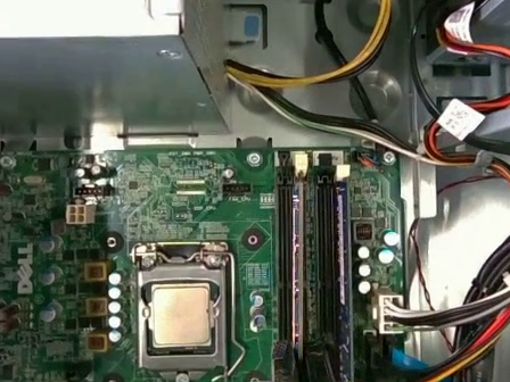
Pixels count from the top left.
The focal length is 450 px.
Q: What is the maximum extent of the CPU socket near [183, 276] (m)?
A: approx. 0.066m
Q: I'm curious how wide the CPU socket near [183, 276] is. Use m.
A: approx. 0.045m
Q: Any idea how far the motherboard near [132, 279] is from the CPU socket near [183, 276] (m)?
A: approx. 0.028m
